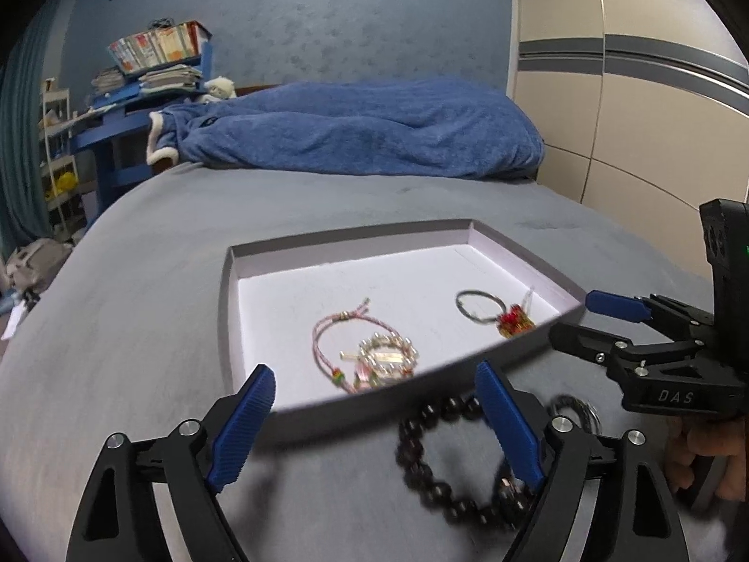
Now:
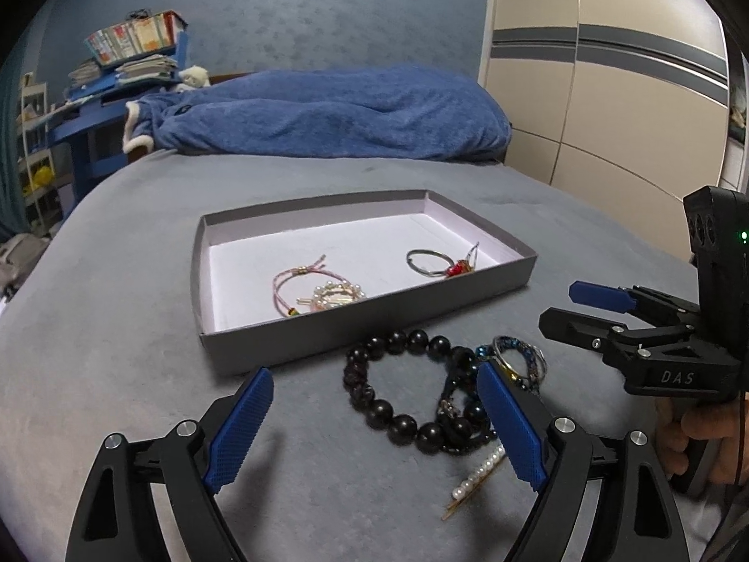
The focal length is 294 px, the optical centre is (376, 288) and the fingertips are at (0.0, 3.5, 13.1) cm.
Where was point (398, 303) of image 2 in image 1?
[459, 370]
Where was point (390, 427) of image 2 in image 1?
[448, 509]
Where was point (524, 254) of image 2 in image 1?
[578, 297]
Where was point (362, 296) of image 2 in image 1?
[414, 354]
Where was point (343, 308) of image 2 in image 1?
[402, 384]
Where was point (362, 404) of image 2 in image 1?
[418, 482]
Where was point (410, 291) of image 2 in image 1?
[471, 356]
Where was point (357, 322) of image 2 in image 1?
[414, 393]
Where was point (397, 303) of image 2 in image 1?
[458, 370]
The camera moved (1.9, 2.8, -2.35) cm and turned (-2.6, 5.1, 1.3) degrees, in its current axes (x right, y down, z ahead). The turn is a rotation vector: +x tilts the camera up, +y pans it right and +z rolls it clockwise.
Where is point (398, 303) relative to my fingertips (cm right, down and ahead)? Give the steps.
In image 1: (459, 370)
Lens distortion: too large to triangulate
Depth by eye ≈ 18.4 cm
Right of the camera = (x - centre x) * depth / focal length = (398 - 376) * 18.4 / 294 = 1.4 cm
Down from the camera = (y - centre y) * depth / focal length = (303 - 288) * 18.4 / 294 = 0.9 cm
Offset = (right, down, depth) - fingertips = (1.4, 0.9, 18.4) - (0.0, 3.5, 13.1) = (1.4, -2.6, 5.3) cm
Is that point where the fingertips would close? no
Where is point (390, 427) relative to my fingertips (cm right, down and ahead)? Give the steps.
In image 1: (448, 509)
Lens distortion: too large to triangulate
Depth by eye ≈ 13.5 cm
Right of the camera ≈ 0.7 cm
Down from the camera ≈ 6.9 cm
Offset = (right, down, depth) - fingertips = (0.7, 6.9, 13.5) - (0.0, 3.5, 13.1) = (0.7, 3.4, 0.4) cm
Is that point where the fingertips would close? no
